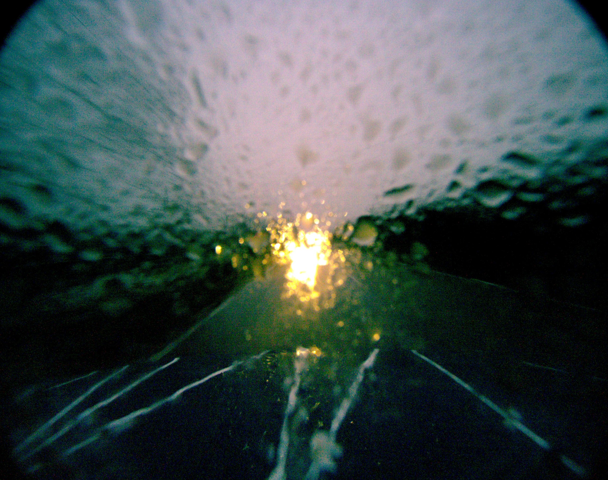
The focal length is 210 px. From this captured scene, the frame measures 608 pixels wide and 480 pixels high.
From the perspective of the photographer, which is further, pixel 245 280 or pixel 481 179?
pixel 481 179

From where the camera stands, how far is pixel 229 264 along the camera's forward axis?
18.3 meters

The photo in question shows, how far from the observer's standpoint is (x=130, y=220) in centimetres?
1307

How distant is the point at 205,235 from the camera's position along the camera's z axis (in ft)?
50.0

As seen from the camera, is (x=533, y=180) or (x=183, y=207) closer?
(x=533, y=180)

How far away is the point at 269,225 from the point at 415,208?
35.4 metres

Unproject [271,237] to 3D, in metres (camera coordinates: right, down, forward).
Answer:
(-7.35, -1.18, 47.30)

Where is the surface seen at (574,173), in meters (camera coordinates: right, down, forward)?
(11.01, -2.81, 8.73)

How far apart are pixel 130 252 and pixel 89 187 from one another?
2096cm

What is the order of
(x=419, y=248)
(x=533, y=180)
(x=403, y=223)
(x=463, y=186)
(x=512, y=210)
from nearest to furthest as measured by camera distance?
(x=533, y=180)
(x=512, y=210)
(x=463, y=186)
(x=419, y=248)
(x=403, y=223)

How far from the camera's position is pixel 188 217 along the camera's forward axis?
44.8 ft

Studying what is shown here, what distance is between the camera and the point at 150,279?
21117 mm

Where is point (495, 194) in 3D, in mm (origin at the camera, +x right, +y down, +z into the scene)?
(10694, -2686, 12011)

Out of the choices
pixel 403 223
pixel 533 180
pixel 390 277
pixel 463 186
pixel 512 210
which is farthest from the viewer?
pixel 403 223

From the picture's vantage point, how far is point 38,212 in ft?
28.0

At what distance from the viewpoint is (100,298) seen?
14446 millimetres

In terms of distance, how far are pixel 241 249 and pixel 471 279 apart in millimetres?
21187

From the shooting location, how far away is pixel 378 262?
1512cm

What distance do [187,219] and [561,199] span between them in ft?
62.1

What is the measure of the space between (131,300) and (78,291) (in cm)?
701

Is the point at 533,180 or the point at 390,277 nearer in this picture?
the point at 390,277

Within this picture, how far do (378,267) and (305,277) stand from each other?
4.86 meters

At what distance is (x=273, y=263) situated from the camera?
15.7 m
